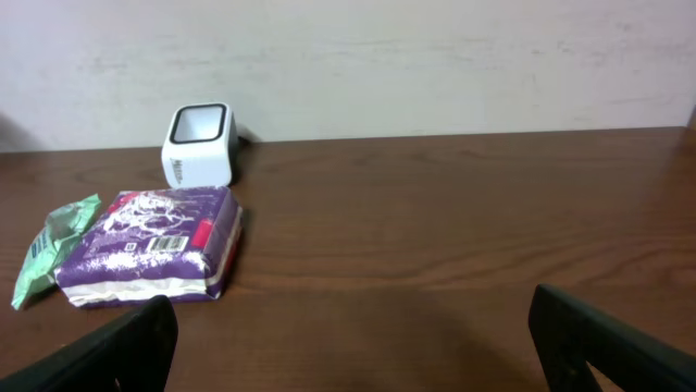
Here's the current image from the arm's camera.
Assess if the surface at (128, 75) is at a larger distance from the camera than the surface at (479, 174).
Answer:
yes
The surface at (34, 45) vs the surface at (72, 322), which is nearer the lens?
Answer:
the surface at (72, 322)
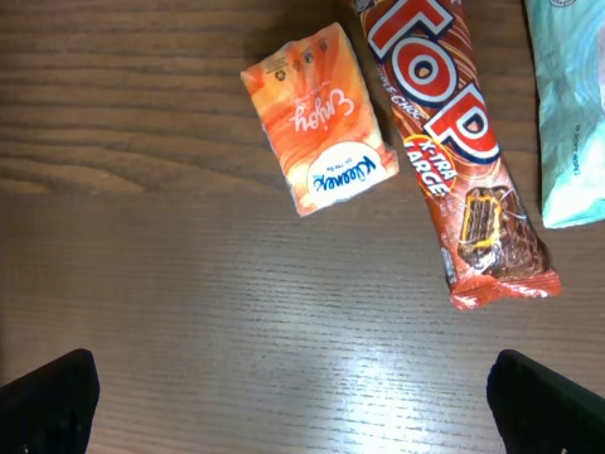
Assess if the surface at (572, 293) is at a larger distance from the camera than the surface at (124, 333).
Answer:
no
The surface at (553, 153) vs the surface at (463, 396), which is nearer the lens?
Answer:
the surface at (553, 153)
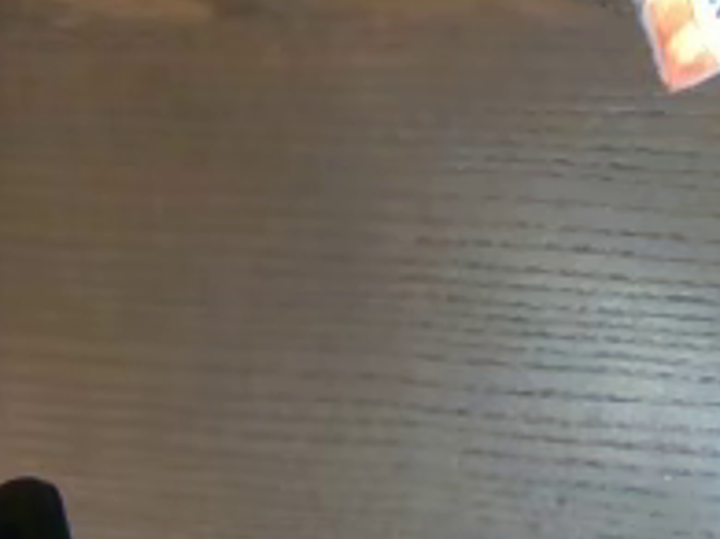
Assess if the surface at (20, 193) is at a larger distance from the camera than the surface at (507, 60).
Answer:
yes
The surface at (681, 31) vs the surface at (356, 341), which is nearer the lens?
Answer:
the surface at (681, 31)
